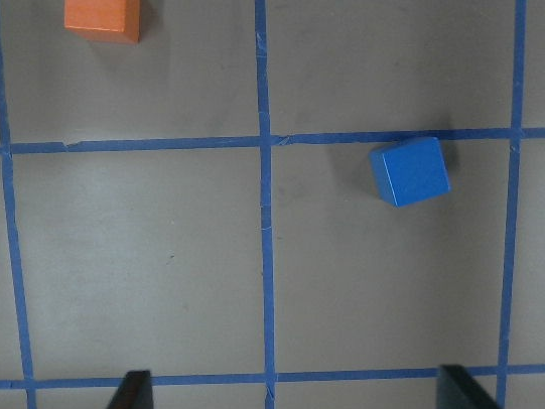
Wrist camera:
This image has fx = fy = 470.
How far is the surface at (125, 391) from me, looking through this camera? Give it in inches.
5.1 in
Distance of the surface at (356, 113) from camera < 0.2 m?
no
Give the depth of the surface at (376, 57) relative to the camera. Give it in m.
0.435 m
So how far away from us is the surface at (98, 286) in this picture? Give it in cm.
45.7 cm
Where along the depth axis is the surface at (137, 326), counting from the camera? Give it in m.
0.464 m
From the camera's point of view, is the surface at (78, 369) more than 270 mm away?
yes
